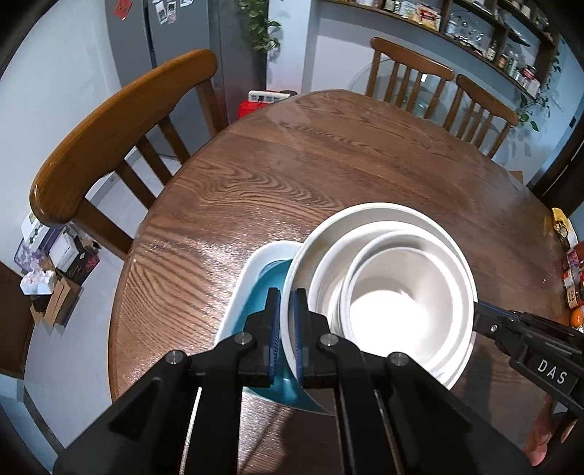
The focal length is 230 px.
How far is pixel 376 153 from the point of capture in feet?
1.157

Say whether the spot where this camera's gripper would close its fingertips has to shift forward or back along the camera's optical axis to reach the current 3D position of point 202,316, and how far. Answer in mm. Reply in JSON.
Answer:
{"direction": "forward", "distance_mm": 71}

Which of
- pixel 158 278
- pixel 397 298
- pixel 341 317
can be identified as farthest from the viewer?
pixel 158 278

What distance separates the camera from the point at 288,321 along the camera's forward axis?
10.9 cm

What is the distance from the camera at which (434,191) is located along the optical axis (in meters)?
0.321

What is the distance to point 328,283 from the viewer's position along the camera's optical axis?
0.411 feet

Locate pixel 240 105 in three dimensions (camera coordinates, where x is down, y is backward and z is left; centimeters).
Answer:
(-78.3, -112.2, 30.9)

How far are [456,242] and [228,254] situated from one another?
317mm

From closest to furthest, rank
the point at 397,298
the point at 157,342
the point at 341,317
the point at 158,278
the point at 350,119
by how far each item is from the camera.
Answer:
1. the point at 341,317
2. the point at 397,298
3. the point at 157,342
4. the point at 158,278
5. the point at 350,119

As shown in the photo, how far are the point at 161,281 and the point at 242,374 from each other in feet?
0.647

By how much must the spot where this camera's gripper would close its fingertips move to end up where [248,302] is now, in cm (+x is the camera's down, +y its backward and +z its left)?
(1.9, -5.2, 3.8)

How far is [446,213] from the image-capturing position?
0.298 metres

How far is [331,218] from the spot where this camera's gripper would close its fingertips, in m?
0.053

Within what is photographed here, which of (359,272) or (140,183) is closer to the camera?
(359,272)

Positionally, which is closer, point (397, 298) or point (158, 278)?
point (397, 298)

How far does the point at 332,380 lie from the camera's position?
0.214ft

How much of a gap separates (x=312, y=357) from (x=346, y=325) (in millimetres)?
41

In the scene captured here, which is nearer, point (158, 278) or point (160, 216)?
point (158, 278)

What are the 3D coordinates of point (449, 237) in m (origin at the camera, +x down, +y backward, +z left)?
(-0.001, -0.135, -0.114)

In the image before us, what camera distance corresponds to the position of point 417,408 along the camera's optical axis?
0.044 m

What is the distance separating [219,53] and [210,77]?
63.3 centimetres

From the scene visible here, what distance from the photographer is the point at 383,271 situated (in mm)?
139

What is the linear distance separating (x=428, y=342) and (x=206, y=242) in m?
0.236

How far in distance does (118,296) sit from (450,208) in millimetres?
497

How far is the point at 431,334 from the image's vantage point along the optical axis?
0.395ft

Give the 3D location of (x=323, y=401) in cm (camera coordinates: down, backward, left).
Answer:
(8.2, -9.1, -1.5)

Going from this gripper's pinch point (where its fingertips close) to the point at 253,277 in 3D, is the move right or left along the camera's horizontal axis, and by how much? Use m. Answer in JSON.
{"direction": "left", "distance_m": 0.034}
